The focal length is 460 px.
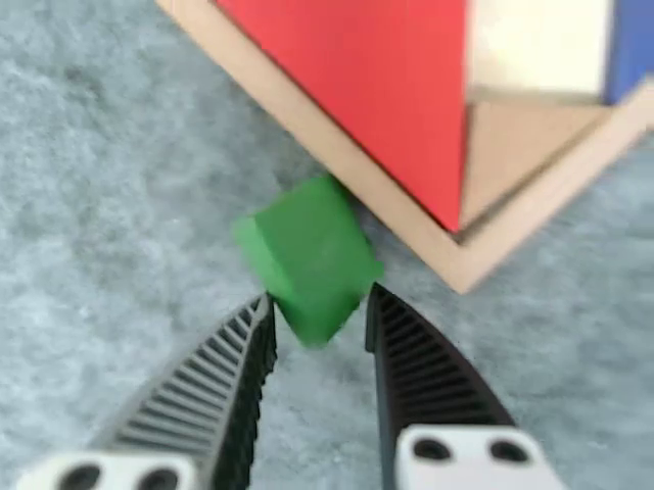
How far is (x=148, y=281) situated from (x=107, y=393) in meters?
0.040

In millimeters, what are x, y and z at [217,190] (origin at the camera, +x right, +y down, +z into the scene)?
(-28, -15, 126)

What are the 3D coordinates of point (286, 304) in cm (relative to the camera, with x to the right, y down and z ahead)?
(-0.8, 1.5, 11.4)

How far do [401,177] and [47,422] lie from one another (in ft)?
0.436

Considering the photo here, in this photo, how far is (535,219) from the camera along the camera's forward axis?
11.7cm

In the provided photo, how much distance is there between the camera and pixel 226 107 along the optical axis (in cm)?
12.1

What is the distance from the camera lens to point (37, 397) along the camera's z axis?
145 millimetres

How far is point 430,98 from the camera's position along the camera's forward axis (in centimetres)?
11.0

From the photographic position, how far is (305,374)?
13.8 cm

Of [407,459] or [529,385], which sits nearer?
[407,459]

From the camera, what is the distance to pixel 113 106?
0.402 feet

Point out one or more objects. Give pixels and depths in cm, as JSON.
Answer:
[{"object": "green square", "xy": [309, 258], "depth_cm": 11.3}]

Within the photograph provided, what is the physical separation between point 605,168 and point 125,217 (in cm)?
12.5

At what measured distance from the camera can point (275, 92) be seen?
0.371 feet

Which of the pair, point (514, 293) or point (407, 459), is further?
point (514, 293)

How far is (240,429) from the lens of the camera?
0.292ft

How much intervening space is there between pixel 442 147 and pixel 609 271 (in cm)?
5.6

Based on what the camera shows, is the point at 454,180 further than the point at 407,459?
Yes
